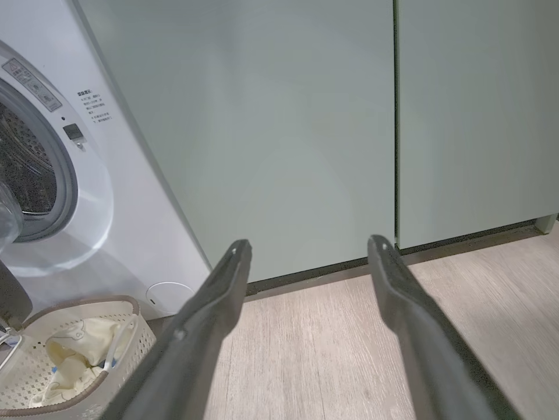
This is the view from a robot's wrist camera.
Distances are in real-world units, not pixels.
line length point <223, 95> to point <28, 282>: 23.3 inches
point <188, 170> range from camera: 20.0 inches
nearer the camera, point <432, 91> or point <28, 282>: point <432, 91>
